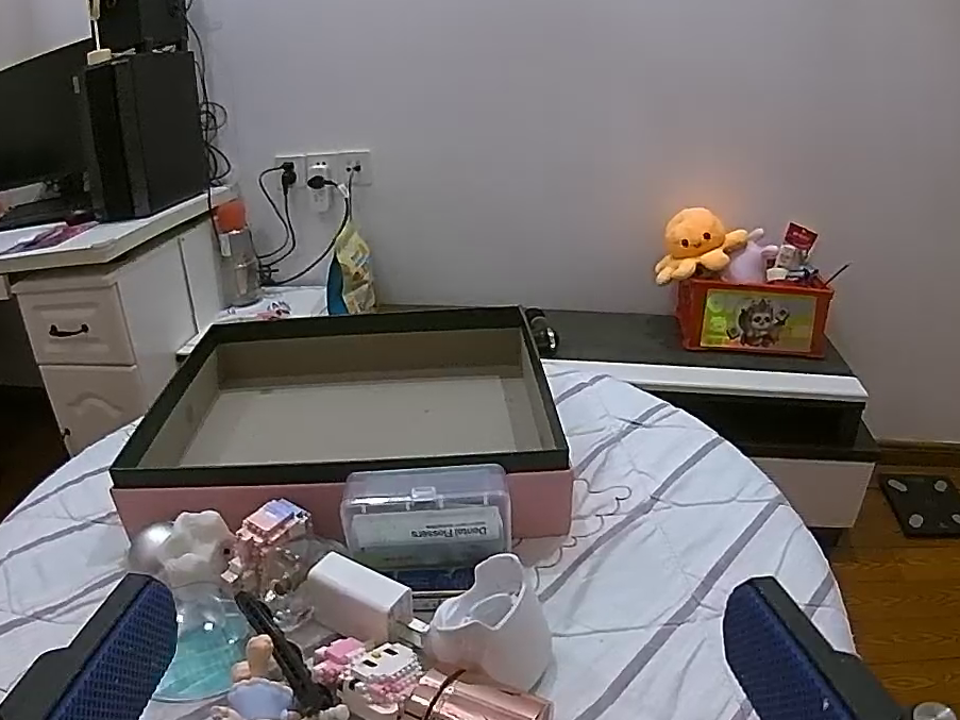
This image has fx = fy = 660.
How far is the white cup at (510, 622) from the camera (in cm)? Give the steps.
Actual size ≈ 5.5 cm
Endpoints: (442, 603), (552, 635)
Size in pixels = √((552 − 442)² + (635 − 603)²) = 115 px
Depth = focal length × actual size / size in pixels = 660 × 5.5 / 115 = 31.6 cm
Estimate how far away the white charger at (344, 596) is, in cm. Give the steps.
Actual size ≈ 5.4 cm
Endpoints: (306, 578), (404, 625)
Size in pixels = √((404 − 306)² + (625 − 578)²) = 109 px
Depth = focal length × actual size / size in pixels = 660 × 5.4 / 109 = 32.7 cm
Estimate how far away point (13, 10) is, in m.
1.412
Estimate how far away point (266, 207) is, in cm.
157.8
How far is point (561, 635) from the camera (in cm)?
31.4
